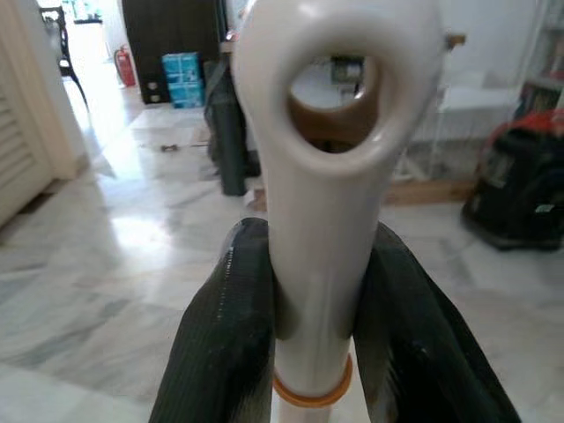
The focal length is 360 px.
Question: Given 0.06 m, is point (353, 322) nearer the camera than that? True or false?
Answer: False.

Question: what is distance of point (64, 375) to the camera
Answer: Roughly 0.923 m.

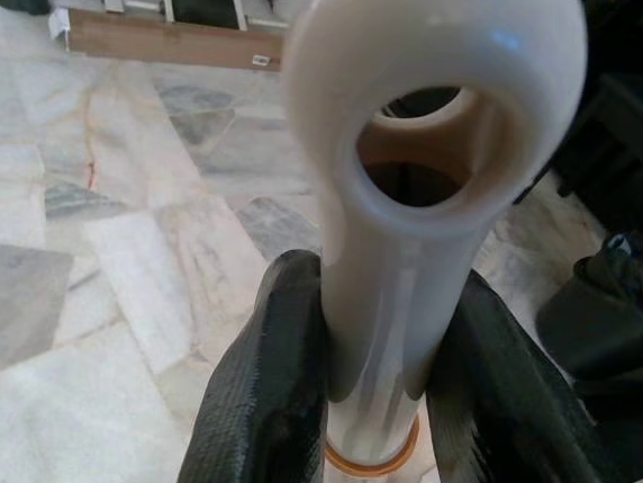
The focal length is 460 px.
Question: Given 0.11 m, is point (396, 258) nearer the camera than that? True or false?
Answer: True.

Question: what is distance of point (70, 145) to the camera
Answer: Roughly 1.046 m.

